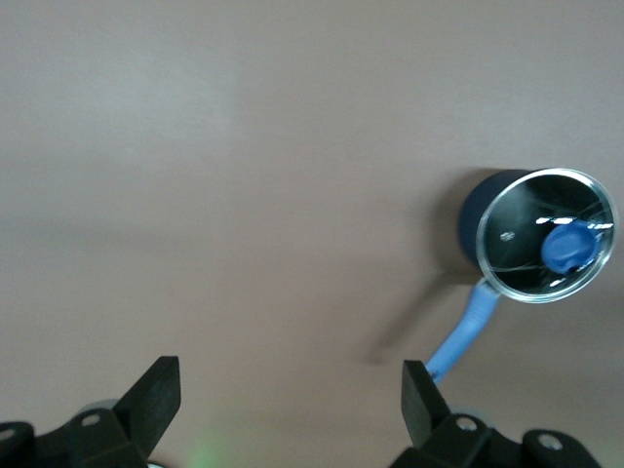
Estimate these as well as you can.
* **depth order the point at [542, 352] vs the point at [264, 59] - farther:** point at [542, 352]
* **depth order the point at [175, 183] vs the point at [318, 432] - farther:** point at [318, 432]
* **depth order the point at [202, 415] vs the point at [525, 66] - farther:** point at [202, 415]
* **depth reading for the point at [35, 281] (metres):** 0.577
* **distance the point at [318, 432] to the point at [175, 183] (metres):** 0.466
